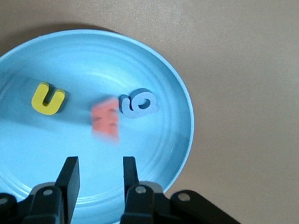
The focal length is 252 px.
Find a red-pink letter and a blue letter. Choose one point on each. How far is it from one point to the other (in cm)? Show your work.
Red-pink letter: pixel (105, 118), depth ≈ 22.9 cm
Blue letter: pixel (138, 104), depth ≈ 22.8 cm
Gap across the image ≈ 3.2 cm
Depth gap = 22.9 − 22.8 = 0.1 cm
Straight-line distance = √(gap across the image² + depth gap²) = √(3.2² + 0.1²) = 3.2 cm
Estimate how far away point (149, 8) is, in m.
0.21
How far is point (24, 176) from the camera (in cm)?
23.0
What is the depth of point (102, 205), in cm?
25.1
